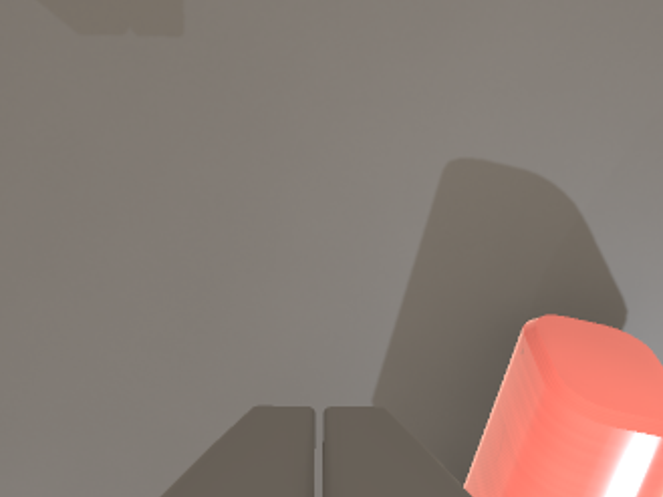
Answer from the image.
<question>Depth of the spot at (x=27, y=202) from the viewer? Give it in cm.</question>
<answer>14.2 cm.</answer>
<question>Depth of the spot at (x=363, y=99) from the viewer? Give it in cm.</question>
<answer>13.6 cm.</answer>
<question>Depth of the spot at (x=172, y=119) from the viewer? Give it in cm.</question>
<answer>13.7 cm.</answer>
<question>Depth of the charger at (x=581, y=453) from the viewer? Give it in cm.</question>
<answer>12.5 cm.</answer>
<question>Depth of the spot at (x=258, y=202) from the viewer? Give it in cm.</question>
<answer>14.2 cm.</answer>
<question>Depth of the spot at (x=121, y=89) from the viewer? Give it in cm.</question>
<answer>13.5 cm.</answer>
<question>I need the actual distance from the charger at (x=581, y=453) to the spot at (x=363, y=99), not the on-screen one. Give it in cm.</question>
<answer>6.1 cm.</answer>
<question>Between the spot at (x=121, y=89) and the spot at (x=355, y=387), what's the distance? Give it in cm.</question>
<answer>6.5 cm.</answer>
